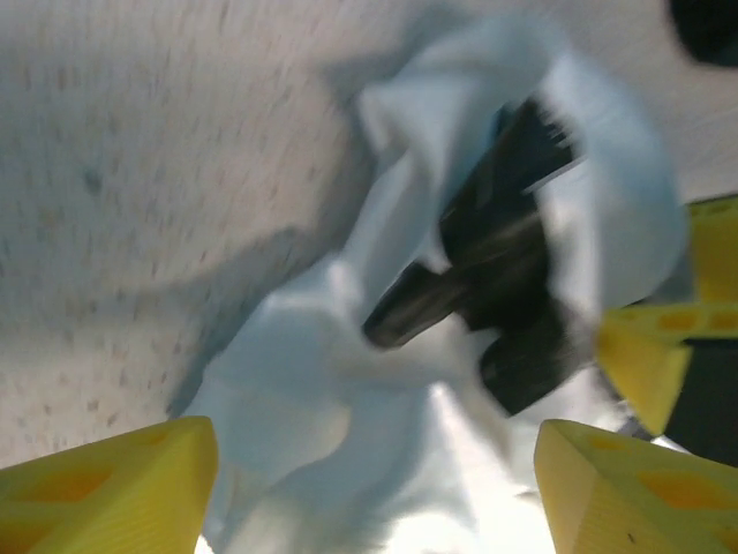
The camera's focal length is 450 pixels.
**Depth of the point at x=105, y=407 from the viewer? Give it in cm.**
14.8

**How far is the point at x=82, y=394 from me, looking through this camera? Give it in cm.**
14.5

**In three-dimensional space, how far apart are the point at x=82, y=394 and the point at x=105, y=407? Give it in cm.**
0.8

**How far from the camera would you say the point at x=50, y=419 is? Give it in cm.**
14.0

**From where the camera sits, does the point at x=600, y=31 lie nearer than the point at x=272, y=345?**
no

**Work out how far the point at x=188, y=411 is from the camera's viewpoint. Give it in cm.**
15.9

